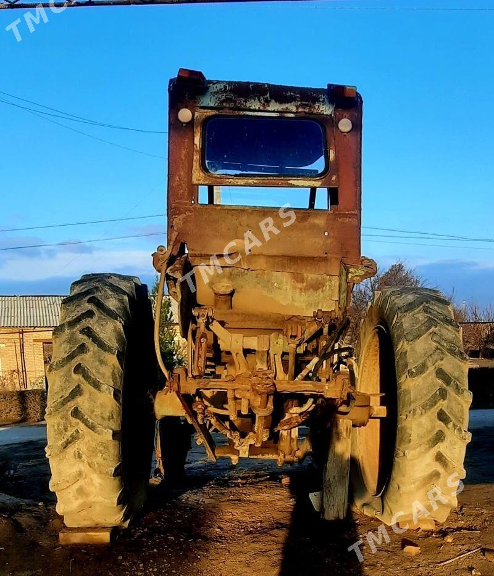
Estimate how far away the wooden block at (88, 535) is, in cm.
328.3
